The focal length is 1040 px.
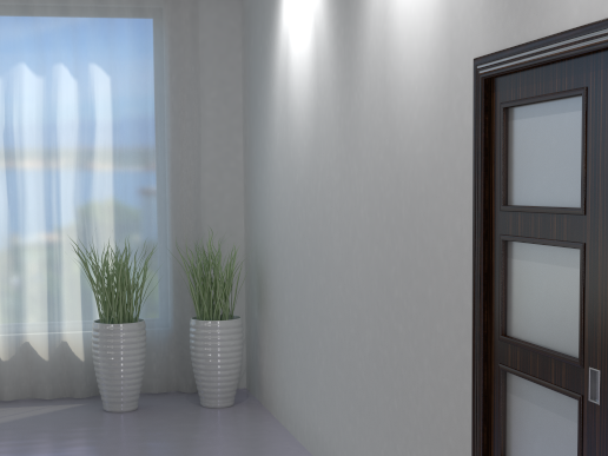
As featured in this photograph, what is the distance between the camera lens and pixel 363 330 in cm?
517

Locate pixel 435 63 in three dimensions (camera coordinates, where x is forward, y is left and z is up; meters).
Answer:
(4.17, -0.51, 0.65)

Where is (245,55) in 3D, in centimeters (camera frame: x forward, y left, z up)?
(805, 45, 131)

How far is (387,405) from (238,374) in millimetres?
2941

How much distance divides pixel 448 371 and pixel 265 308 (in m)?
3.52

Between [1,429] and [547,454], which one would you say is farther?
[1,429]

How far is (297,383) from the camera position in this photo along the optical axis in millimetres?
6575

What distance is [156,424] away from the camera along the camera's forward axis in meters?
7.04

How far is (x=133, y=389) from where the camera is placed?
24.4 ft

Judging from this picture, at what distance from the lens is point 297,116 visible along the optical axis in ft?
21.1

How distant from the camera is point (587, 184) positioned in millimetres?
3071

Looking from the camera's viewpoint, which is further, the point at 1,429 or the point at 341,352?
the point at 1,429

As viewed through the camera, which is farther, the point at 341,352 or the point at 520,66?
the point at 341,352

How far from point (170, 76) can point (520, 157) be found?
4.93 meters

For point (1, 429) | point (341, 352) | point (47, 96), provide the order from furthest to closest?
point (47, 96) → point (1, 429) → point (341, 352)

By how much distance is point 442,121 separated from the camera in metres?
4.11

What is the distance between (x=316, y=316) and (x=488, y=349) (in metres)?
2.39

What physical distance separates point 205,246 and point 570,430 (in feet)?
17.2

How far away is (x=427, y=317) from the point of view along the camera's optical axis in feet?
14.1

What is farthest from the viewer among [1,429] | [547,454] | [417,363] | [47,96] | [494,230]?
[47,96]

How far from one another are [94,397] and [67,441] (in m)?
1.38

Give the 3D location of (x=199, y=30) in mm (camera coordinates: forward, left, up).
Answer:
(8123, 809, 1528)

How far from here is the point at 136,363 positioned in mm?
7399
